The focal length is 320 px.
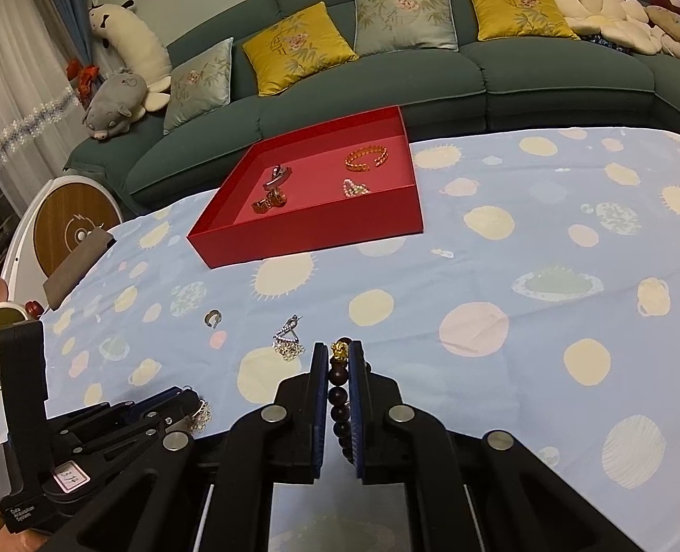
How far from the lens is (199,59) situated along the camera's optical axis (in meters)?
1.170

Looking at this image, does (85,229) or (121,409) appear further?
(85,229)

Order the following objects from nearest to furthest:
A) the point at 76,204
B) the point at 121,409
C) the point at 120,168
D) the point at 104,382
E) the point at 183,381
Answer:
the point at 121,409 < the point at 183,381 < the point at 104,382 < the point at 76,204 < the point at 120,168

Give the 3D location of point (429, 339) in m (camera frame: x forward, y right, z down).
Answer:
(0.208, 0.060, 0.043)

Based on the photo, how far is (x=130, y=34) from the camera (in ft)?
3.853

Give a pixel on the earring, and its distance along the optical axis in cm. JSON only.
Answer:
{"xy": [201, 412], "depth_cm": 21.8}

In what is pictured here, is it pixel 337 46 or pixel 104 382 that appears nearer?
pixel 104 382

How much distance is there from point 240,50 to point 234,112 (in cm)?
49.0

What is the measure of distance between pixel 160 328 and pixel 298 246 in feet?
0.574

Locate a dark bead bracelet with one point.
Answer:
(339,399)

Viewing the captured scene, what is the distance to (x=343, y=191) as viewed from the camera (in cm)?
37.7

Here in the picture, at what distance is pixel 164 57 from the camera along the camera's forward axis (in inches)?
52.47

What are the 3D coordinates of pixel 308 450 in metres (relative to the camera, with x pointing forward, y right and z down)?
(0.069, -0.008, 0.042)

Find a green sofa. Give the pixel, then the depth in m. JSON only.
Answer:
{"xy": [441, 81], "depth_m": 0.754}

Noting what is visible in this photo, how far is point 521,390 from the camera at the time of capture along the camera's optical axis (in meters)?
0.161

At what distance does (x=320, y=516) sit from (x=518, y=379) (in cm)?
14.2

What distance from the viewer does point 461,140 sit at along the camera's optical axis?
1.249 feet

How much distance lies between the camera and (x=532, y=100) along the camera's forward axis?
701 mm

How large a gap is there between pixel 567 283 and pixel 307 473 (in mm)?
224

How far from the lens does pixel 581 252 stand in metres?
0.208
